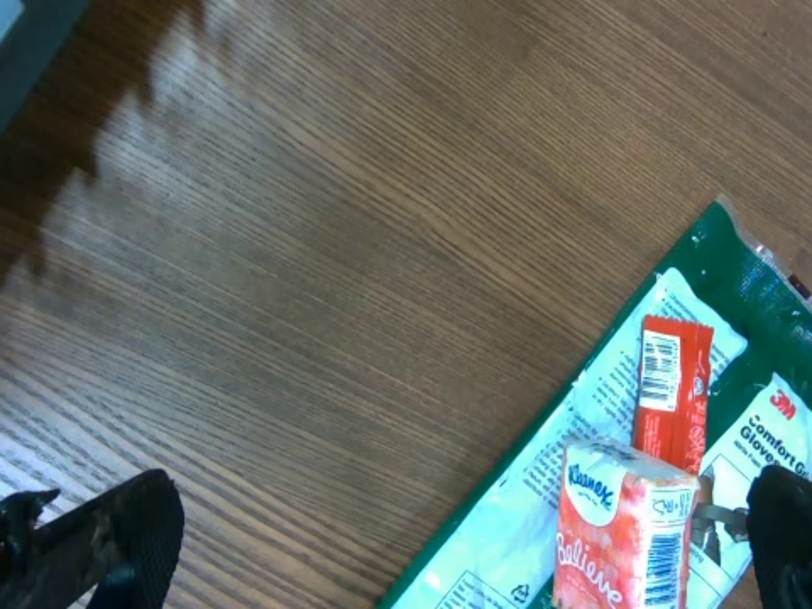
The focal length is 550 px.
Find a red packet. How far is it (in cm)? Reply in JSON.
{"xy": [675, 362], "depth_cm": 23.3}
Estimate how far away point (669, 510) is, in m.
0.19
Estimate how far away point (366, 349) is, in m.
0.23
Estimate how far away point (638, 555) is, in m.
0.19
